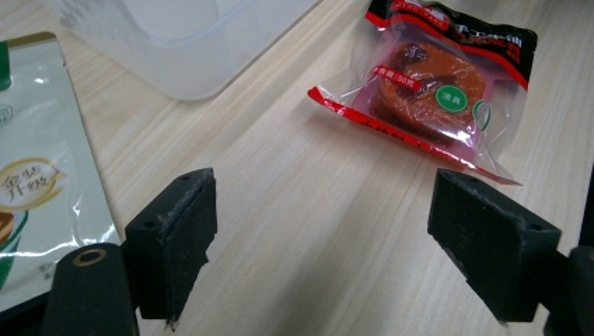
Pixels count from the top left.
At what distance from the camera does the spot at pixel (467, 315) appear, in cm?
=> 13.4 centimetres
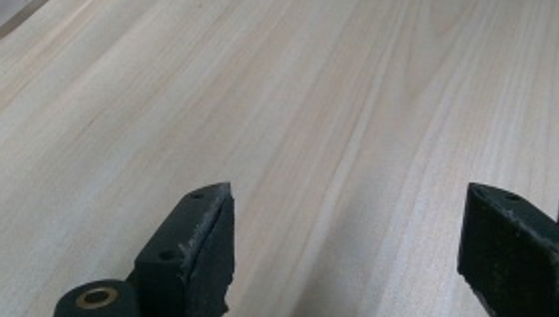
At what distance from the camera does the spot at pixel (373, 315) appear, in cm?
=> 13.0 centimetres
